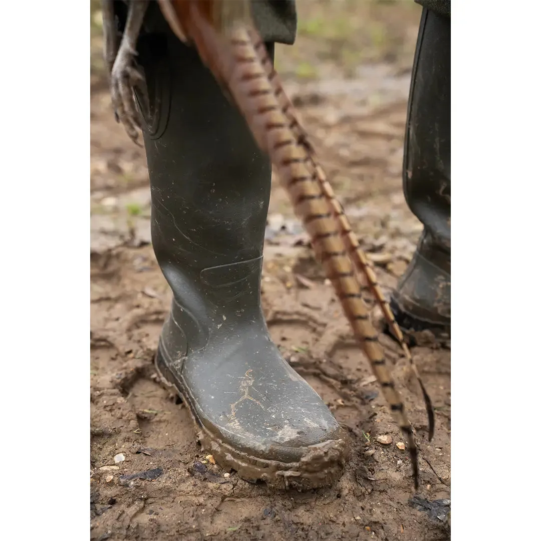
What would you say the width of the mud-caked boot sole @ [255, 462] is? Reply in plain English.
I'd estimate 103 mm.
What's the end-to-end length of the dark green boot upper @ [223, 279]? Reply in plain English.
I'd put the dark green boot upper @ [223, 279] at 429 mm.
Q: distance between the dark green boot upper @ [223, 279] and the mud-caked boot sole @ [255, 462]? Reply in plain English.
~183 mm
